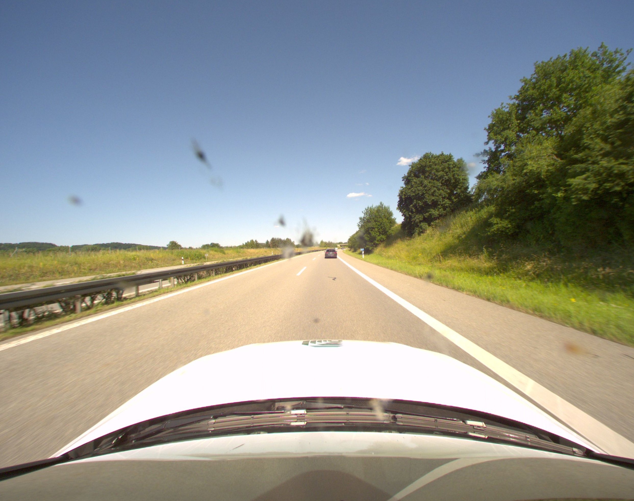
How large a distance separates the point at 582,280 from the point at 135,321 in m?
12.8

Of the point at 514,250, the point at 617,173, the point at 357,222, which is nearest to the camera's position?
the point at 617,173

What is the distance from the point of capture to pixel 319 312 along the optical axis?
5.88m

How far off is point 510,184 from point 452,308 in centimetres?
1056

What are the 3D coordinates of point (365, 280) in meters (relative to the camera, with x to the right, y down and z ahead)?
(2.17, 1.34, 11.11)

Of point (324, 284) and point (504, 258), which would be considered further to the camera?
point (504, 258)

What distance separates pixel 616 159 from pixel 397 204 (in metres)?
24.6

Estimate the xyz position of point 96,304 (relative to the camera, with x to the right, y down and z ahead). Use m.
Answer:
(-6.52, 1.55, 7.37)

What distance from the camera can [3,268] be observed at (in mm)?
19023

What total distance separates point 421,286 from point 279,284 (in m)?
5.58

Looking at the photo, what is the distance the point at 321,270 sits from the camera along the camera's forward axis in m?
16.6

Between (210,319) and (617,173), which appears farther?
(617,173)

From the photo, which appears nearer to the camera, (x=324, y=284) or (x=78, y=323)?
(x=78, y=323)

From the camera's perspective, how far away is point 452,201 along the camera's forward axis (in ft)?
90.7

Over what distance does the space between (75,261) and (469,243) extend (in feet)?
114

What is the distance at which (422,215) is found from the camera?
29.6m

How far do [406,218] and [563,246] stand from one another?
2341cm

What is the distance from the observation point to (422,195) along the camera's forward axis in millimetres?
29106

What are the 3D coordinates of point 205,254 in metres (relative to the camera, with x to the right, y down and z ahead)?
(-22.38, 0.71, 49.89)

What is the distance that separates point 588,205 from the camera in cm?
888

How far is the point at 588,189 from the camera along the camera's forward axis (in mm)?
7938

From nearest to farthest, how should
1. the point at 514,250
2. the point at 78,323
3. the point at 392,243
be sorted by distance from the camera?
the point at 78,323, the point at 514,250, the point at 392,243

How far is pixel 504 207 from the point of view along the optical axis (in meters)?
13.4
